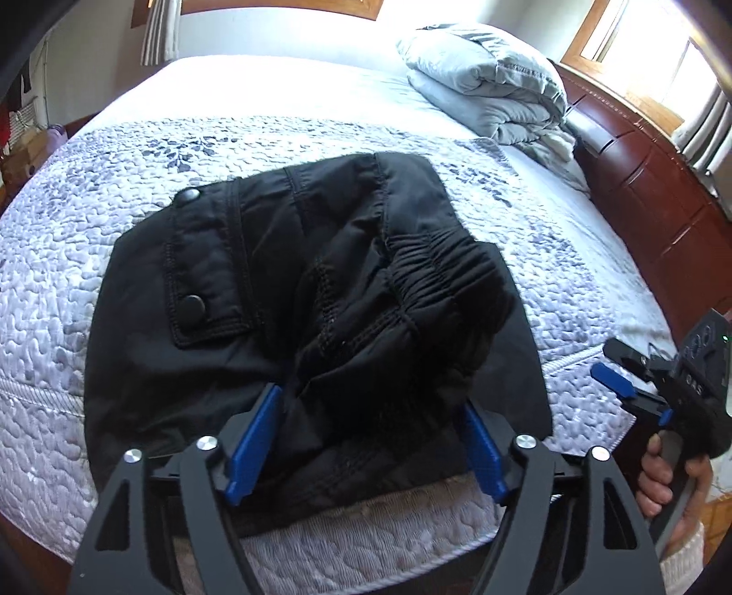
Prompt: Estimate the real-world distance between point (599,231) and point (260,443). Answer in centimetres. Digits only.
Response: 107.5

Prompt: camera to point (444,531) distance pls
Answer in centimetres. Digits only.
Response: 17.4

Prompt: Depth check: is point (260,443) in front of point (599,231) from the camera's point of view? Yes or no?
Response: yes

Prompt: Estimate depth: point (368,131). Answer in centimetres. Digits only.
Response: 56.0

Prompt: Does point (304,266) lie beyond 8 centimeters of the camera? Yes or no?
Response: yes

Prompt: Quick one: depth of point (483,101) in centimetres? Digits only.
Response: 73.1

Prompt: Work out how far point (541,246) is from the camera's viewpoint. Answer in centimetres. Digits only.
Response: 45.1

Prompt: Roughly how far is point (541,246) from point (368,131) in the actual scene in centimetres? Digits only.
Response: 45.6

